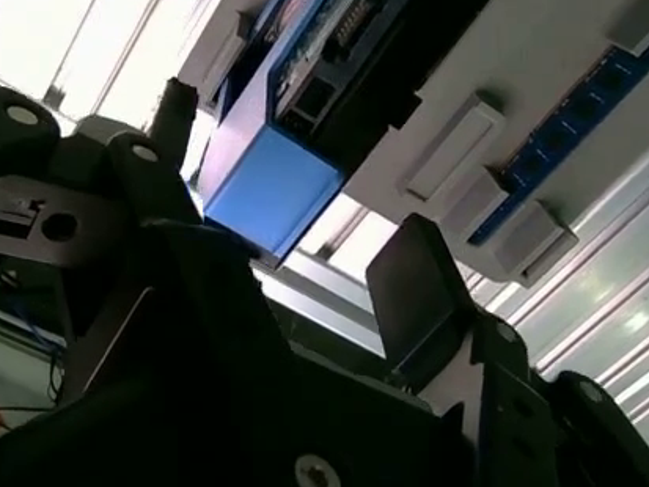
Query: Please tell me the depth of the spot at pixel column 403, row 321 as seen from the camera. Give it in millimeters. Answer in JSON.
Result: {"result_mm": 140}
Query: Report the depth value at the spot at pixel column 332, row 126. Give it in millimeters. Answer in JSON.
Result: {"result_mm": 136}
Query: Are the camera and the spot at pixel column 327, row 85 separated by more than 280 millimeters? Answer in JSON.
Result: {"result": false}
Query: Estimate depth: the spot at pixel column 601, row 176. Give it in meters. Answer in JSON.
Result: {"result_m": 0.316}
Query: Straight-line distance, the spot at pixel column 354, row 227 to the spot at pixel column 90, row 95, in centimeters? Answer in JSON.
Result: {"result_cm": 14.7}
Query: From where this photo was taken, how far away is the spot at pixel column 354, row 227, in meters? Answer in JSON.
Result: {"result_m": 0.328}
